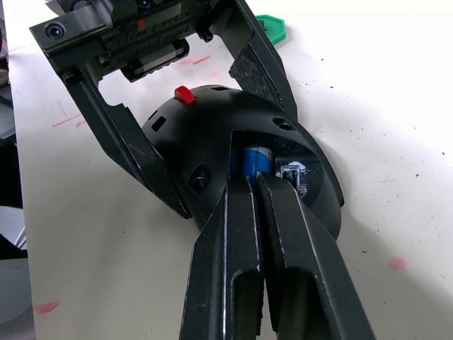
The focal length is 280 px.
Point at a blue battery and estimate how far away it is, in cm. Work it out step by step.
Location: (258, 157)
Edges: (243, 165), (272, 167)
Size in the image = sqrt((272 - 243)^2 + (167 - 165)^2) = 29 px
Physical size ≈ 1.1 cm
Distance from the camera = focal length * physical size / size in the image = 280 * 1.1 / 29 = 10.6 cm
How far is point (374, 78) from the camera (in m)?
0.143
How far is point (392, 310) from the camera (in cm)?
8.1
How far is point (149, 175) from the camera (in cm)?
10.4
